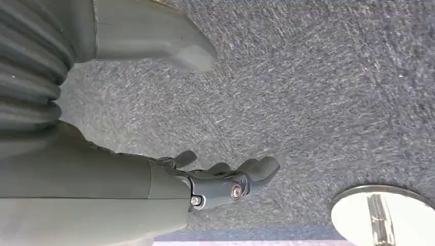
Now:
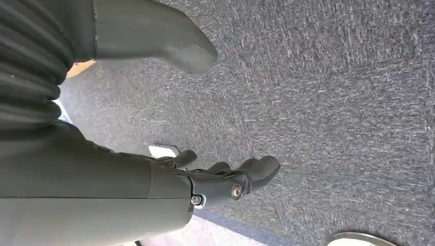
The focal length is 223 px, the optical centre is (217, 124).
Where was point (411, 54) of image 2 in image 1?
[326, 12]
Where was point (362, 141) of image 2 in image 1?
[321, 100]
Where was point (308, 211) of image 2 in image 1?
[303, 187]
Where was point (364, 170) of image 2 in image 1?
[333, 127]
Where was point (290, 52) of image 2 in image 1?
[232, 44]
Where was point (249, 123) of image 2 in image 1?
[220, 124]
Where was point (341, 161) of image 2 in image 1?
[312, 127]
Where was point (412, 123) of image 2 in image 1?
[352, 69]
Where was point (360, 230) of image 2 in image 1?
[352, 185]
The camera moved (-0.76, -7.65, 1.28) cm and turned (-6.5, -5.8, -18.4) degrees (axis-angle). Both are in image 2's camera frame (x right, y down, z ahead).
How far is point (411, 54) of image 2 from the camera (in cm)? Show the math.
Same point in image 1: (326, 12)
Lens distortion: small
Corrected for the turn = (326, 12) rotated by (6.5, 5.8, 18.4) degrees = (402, 20)
Disparity in y = 20 - 54 = -34 px
Pixels from centre = 20 - 124 = -104 px
Depth = (focal length * move down - pixels from centre * move ahead) / disparity = (223 * (-7.65) - (-104) * 1.28) / (-34) = (-1705.95 - (-133.12)) / (-34) = -1572.83 / (-34) = 46.3 cm
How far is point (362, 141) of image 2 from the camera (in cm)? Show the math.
Same point in image 1: (321, 100)
Lens distortion: small
Corrected for the turn = (321, 100) rotated by (6.5, 5.8, 18.4) degrees = (358, 113)
Disparity in y = 113 - 141 = -28 px
Pixels from centre = 113 - 124 = -11 px
Depth = (focal length * move down - pixels from centre * move ahead) / disparity = (223 * (-7.65) - (-11) * 1.28) / (-28) = (-1705.95 - (-14.08)) / (-28) = -1691.87 / (-28) = 60.4 cm
